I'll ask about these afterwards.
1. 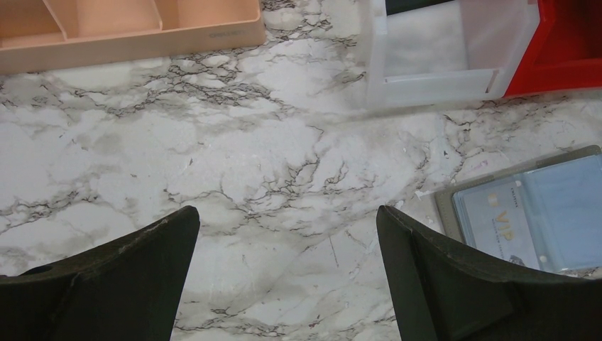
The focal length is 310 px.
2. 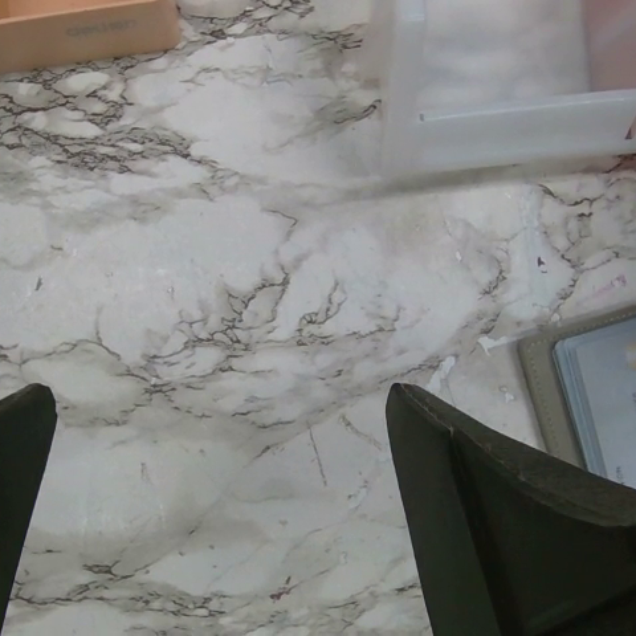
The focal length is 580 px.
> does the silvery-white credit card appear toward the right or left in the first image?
right
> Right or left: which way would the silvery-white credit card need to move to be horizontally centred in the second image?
left
